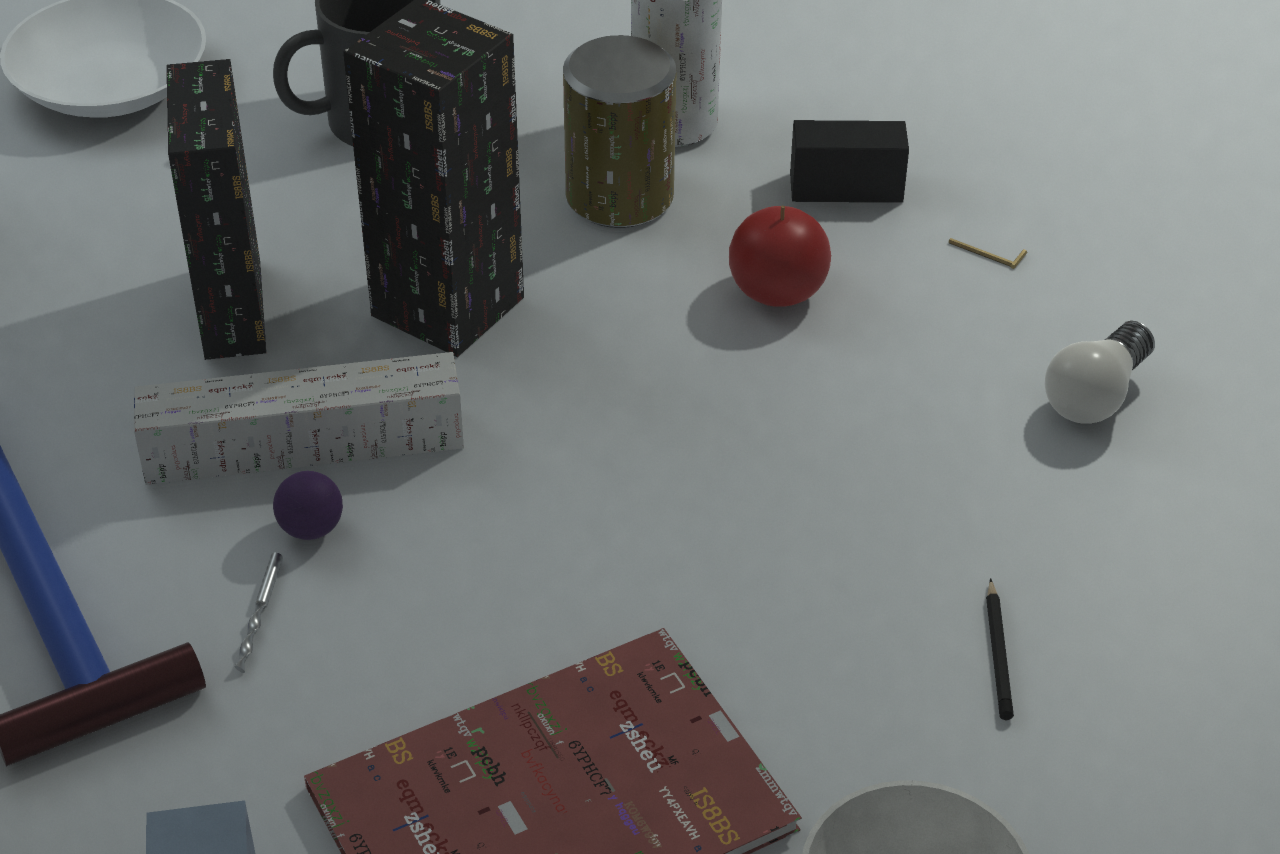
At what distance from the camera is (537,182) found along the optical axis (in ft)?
4.979

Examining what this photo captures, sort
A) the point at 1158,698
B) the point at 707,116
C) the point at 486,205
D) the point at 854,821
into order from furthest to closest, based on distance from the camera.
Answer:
1. the point at 707,116
2. the point at 486,205
3. the point at 1158,698
4. the point at 854,821

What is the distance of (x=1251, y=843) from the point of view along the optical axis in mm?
1123

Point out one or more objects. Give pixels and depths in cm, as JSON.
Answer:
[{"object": "pencil", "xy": [999, 654], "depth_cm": 120.4}, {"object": "box", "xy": [215, 207], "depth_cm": 130.3}]

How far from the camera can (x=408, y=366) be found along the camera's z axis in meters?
1.313

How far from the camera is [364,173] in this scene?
133.0 centimetres

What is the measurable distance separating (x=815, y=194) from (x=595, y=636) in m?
0.416

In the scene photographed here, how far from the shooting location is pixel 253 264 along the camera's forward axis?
4.407 feet

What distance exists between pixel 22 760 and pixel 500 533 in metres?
0.295

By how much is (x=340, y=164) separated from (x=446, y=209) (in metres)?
0.251

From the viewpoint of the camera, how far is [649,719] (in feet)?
3.821

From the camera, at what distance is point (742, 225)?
140.4cm

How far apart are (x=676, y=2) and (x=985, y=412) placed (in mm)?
348

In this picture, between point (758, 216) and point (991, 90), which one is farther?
point (991, 90)

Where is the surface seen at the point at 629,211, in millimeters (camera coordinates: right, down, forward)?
(-7, -144, 1468)

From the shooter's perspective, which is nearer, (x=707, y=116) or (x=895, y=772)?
(x=895, y=772)

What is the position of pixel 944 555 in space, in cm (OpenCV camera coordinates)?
(17.6, 7.4, 126.6)

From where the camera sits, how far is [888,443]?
1333 mm
